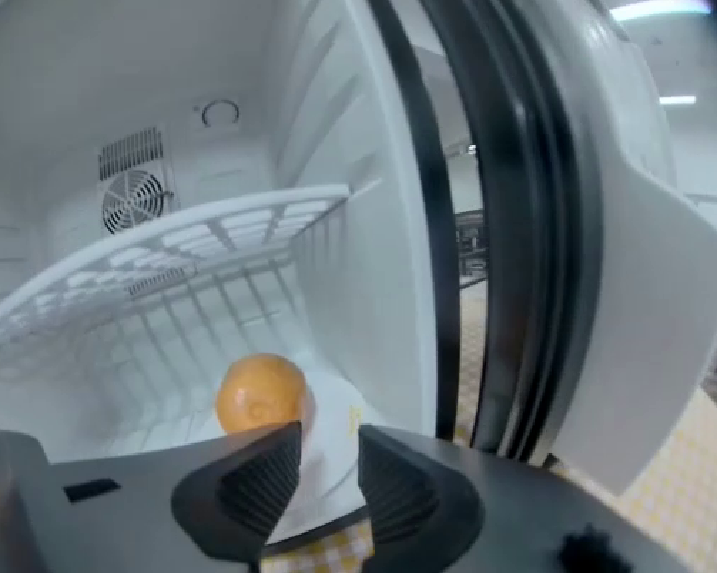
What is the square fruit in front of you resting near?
The fruit is round, not square.
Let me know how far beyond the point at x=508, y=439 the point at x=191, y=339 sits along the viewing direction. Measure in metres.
0.138
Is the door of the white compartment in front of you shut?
No, it's open.
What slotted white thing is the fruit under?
Shelf
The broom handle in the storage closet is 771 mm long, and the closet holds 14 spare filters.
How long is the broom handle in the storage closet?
The broom handle is 771 mm long.
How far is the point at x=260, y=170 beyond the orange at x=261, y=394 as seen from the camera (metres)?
0.114
